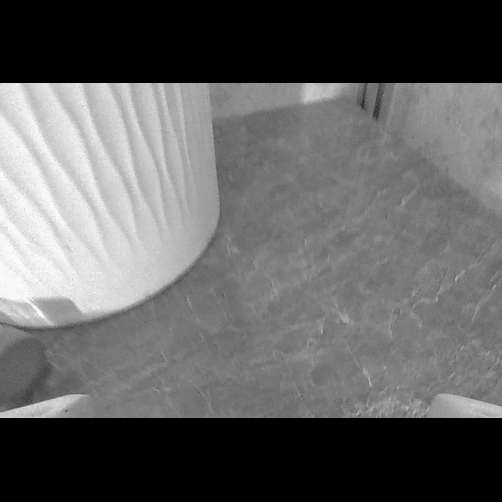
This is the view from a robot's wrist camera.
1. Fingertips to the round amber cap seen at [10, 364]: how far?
Looks like 15.2 centimeters.
